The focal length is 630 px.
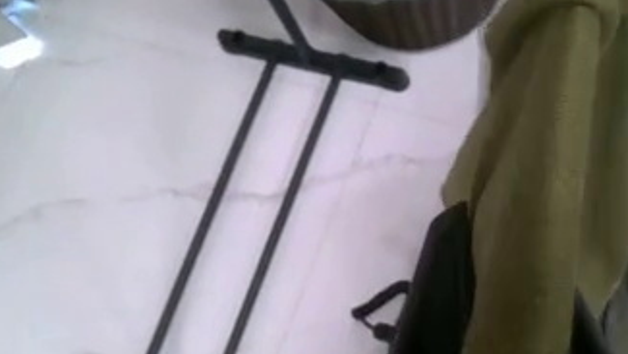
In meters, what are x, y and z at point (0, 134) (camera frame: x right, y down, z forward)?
(-0.643, -0.082, 1.465)

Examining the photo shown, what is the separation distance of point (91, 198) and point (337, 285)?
54.4 cm

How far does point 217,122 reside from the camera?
1322 mm

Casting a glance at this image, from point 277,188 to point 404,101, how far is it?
0.29m

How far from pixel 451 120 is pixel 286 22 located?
34.1 cm

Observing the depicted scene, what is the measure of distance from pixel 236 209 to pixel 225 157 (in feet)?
0.37

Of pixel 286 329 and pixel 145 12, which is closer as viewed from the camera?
pixel 286 329

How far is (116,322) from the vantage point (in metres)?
1.24

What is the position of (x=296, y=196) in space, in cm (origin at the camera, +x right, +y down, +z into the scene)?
(-2.7, 3.9, 121.3)

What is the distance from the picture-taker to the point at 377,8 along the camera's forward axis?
1.11 metres

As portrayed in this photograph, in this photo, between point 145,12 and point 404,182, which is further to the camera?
point 145,12

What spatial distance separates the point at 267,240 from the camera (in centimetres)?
119.6

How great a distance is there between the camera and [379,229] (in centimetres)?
114.3

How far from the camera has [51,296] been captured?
4.252 feet

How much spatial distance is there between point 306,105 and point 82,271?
1.767ft

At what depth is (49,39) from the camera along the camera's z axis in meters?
1.52

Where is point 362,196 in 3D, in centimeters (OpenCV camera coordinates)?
(9.3, 3.7, 117.5)

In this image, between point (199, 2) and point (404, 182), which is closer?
point (404, 182)

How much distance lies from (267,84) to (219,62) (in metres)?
0.12

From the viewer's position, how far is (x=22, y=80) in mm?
1500

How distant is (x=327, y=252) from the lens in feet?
3.79
